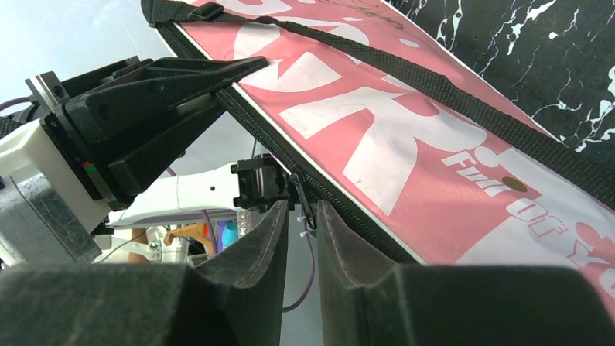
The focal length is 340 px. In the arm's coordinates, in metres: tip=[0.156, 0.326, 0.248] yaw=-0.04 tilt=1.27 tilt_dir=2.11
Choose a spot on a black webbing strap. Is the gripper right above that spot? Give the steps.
Black webbing strap: pixel (607, 185)
Spot straight below the gripper: (560, 197)
Gap right in the picture ≈ 0.065 m
Gap up in the picture ≈ 0.010 m
Picture right, in the arm's axes = (cos(yaw), sin(yaw)) = (cos(-0.04), sin(-0.04)) = (0.999, -0.040)
Picture up, in the arm's axes = (-sin(yaw), cos(yaw)) = (0.040, 0.999)
Move = gap right × picture right + gap up × picture up = 0.065 × (0.999, -0.040) + 0.010 × (0.040, 0.999) = (0.065, 0.007) m
Target = tip + move = (0.156, 0.326) + (0.065, 0.007) = (0.221, 0.333) m
Distance to move = √(0.065² + 0.007²) = 0.065 m
Lined up (within 0.02 m)? 0.065 ≥ 0.02, so no
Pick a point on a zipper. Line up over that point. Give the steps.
Zipper: pixel (306, 179)
Spot straight below the gripper: (560, 197)
Gap right in the picture ≈ -0.012 m
Gap up in the picture ≈ 0.013 m
Picture right, in the arm's axes = (cos(yaw), sin(yaw)) = (cos(-0.04), sin(-0.04)) = (0.999, -0.040)
Picture up, in the arm's axes = (-sin(yaw), cos(yaw)) = (0.040, 0.999)
Move = gap right × picture right + gap up × picture up = -0.012 × (0.999, -0.040) + 0.013 × (0.040, 0.999) = (-0.011, 0.013) m
Target = tip + move = (0.156, 0.326) + (-0.011, 0.013) = (0.145, 0.339) m
Distance to move = √((-0.011)² + 0.013²) = 0.017 m
Already lined up (within 0.02 m)? 0.017 < 0.02, so yes
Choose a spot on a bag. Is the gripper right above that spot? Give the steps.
Bag: pixel (395, 137)
Spot straight below the gripper: (560, 197)
Gap right in the picture ≈ 0.006 m, ignoring height (the point only appears left of the landing spot because of the viewpoint)
Gap up in the picture ≈ 0.034 m
Picture right, in the arm's axes = (cos(yaw), sin(yaw)) = (cos(-0.04), sin(-0.04)) = (0.999, -0.040)
Picture up, in the arm's axes = (-sin(yaw), cos(yaw)) = (0.040, 0.999)
Move = gap right × picture right + gap up × picture up = 0.006 × (0.999, -0.040) + 0.034 × (0.040, 0.999) = (0.007, 0.034) m
Target = tip + move = (0.156, 0.326) + (0.007, 0.034) = (0.163, 0.360) m
Distance to move = √(0.007² + 0.034²) = 0.035 m
Lined up (within 0.02 m)? 0.035 ≥ 0.02, so no
